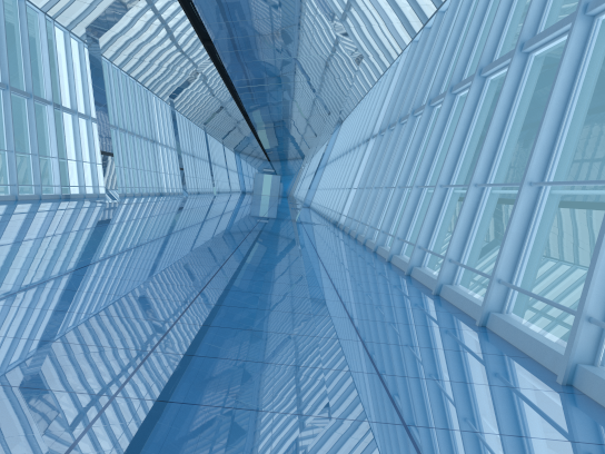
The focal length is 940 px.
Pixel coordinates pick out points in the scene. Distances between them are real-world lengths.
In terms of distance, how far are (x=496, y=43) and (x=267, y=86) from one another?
19882mm

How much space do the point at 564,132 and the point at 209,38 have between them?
38.8 meters

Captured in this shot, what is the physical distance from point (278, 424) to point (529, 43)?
5878mm

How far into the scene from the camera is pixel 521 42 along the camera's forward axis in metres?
8.87

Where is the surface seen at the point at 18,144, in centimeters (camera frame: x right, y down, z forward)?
(-1040, -295, 3617)

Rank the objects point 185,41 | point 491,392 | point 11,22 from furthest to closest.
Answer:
point 11,22 > point 185,41 > point 491,392

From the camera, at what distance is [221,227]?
17881 mm

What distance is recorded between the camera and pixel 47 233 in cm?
1171

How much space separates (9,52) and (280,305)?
32.5 m

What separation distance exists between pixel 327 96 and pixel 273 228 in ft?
54.8

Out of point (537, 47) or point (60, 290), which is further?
point (537, 47)

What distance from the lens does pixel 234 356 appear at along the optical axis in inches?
187

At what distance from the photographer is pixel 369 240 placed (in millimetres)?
16401

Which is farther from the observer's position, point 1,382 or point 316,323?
point 316,323

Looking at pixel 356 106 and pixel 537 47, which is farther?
pixel 356 106

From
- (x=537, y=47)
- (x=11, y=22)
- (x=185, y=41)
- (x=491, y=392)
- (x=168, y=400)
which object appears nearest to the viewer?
(x=168, y=400)

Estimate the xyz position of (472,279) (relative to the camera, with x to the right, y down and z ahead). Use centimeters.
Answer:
(317, 91, 1905)

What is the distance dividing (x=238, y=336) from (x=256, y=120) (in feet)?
130

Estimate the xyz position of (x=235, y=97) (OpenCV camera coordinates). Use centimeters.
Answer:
(-245, -442, 3473)

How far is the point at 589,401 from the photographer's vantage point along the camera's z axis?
4.56 metres

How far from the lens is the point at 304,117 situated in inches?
1795

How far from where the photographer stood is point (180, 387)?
397 centimetres

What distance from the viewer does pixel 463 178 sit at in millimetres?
19212
